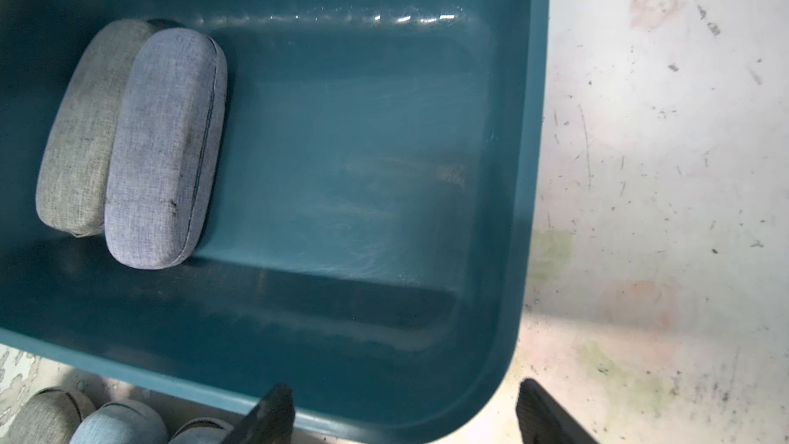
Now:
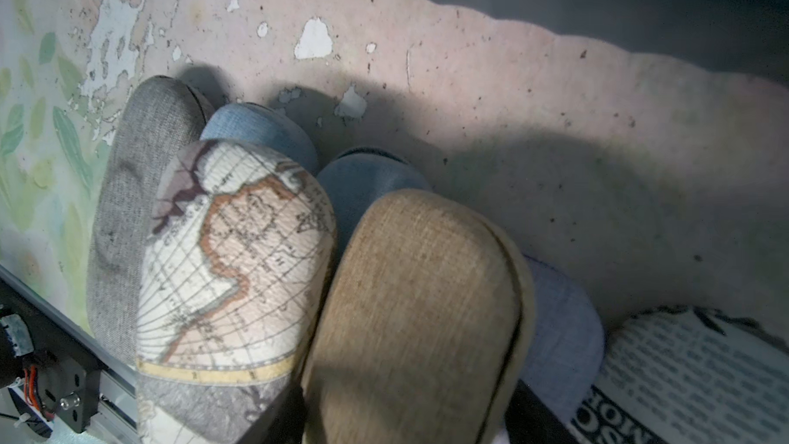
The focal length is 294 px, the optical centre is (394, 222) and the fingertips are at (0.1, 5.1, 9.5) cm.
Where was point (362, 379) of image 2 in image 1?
out of view
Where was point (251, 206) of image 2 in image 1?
out of view
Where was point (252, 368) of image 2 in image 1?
out of view
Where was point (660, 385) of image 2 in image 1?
out of view
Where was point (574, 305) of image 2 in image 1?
out of view
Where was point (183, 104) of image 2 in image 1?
[62, 415]
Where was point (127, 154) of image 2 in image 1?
out of view
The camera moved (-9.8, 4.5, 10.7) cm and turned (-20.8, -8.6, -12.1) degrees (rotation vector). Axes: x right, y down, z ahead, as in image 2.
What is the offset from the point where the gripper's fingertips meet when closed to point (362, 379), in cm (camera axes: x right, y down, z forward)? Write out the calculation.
Same point in image 1: out of view, so can't triangulate
Depth ≈ 8.0 cm
Right of the camera ≈ -0.9 cm
Down from the camera ≈ 4.0 cm
Offset = (right, down, depth) - fingertips = (-0.9, 4.0, 8.0) - (0.1, 5.1, 9.5) = (-1.0, -1.1, -1.5) cm
Between the fingers? maybe
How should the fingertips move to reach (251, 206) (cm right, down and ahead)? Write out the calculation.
Same point in image 1: out of view, so can't triangulate
Depth ≈ 8.8 cm
Right of the camera = (x - centre x) · depth / focal length = (251 - 394) · 8.8 / 294 = -4.3 cm
Down from the camera = (y - centre y) · depth / focal length = (206 - 222) · 8.8 / 294 = -0.5 cm
Offset = (right, down, depth) - fingertips = (-4.3, -0.5, 8.8) - (0.1, 5.1, 9.5) = (-4.4, -5.6, -0.7) cm
Between the fingers? no
